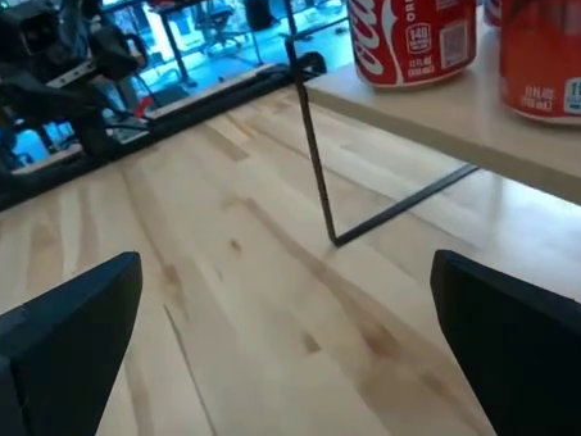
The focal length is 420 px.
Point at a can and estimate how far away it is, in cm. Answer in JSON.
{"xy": [412, 10], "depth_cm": 20.4}
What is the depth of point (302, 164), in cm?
51.1
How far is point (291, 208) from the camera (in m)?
0.44
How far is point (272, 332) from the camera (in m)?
0.31
